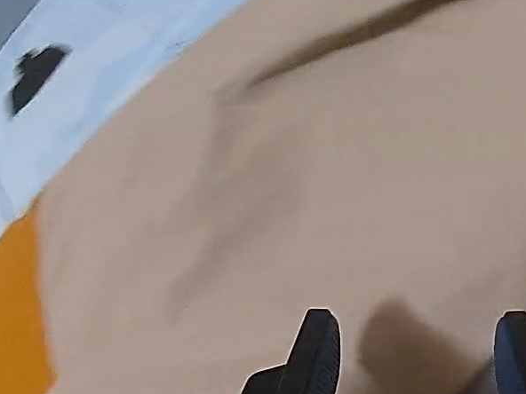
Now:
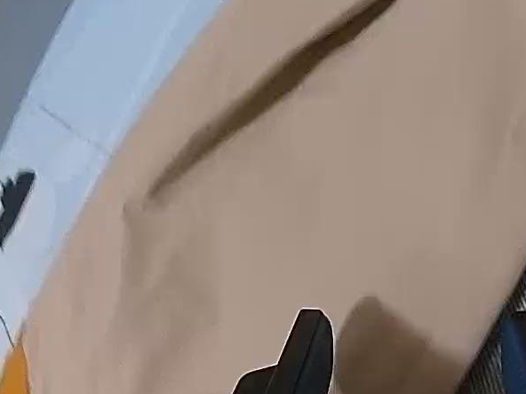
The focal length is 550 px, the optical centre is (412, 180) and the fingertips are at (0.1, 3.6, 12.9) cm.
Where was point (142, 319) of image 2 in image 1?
[216, 202]
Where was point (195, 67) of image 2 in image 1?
out of view
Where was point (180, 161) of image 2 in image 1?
[282, 64]
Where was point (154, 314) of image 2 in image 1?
[231, 198]
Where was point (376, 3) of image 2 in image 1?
out of view
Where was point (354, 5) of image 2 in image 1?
out of view
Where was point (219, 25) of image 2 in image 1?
out of view
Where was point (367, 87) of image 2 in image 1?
[481, 43]
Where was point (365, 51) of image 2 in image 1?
[480, 11]
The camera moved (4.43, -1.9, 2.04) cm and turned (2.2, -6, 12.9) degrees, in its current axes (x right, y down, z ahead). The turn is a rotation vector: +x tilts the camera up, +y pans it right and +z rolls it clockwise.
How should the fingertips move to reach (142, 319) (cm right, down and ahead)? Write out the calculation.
Match in image 1: (216, 202)
Lens distortion: too large to triangulate
Depth by eye: about 16.3 cm
Right of the camera: about -9.0 cm
Down from the camera: about 4.6 cm
From the fingertips = (right, down, depth) - fingertips = (-9.0, 4.6, 16.3) - (0.1, 3.6, 12.9) = (-9.1, 1.0, 3.4) cm
If I closed now, would that point be between the fingertips? no
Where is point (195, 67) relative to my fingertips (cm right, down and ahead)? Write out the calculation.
Match in image 1: out of view, so can't triangulate
Depth by eye: about 18.2 cm
Right of the camera: about -7.7 cm
Down from the camera: about -4.0 cm
From the fingertips = (right, down, depth) - fingertips = (-7.7, -4.0, 18.2) - (0.1, 3.6, 12.9) = (-7.8, -7.6, 5.3) cm
If I closed now, would that point be between the fingertips? no
